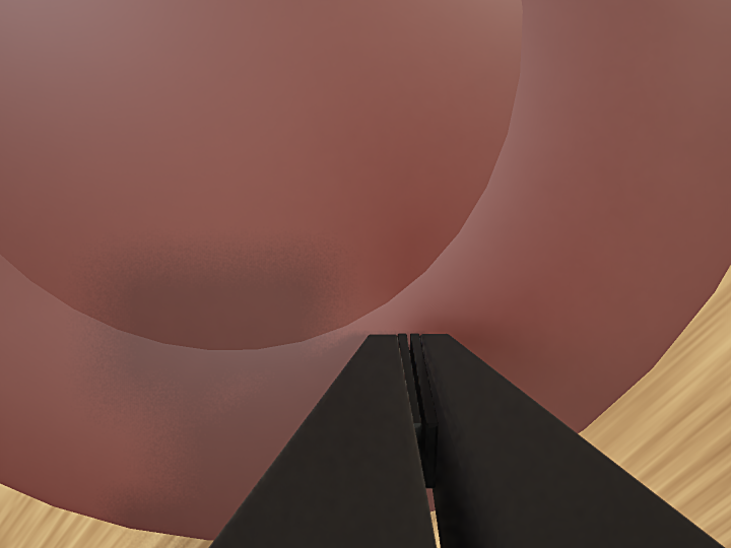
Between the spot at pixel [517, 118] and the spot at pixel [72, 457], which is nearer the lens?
The spot at pixel [517, 118]
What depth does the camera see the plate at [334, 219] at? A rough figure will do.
~14cm
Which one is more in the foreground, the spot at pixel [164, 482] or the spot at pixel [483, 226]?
The spot at pixel [483, 226]
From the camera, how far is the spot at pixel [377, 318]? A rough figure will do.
~14cm
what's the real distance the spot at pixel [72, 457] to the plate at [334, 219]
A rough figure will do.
~10cm
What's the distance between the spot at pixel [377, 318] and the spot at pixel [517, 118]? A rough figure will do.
~6cm
